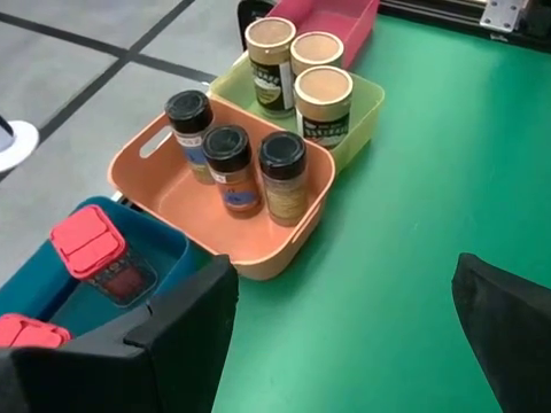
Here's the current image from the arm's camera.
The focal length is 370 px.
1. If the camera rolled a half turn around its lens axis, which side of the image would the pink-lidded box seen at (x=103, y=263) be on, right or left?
right
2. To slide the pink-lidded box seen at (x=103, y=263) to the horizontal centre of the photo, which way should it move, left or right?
right
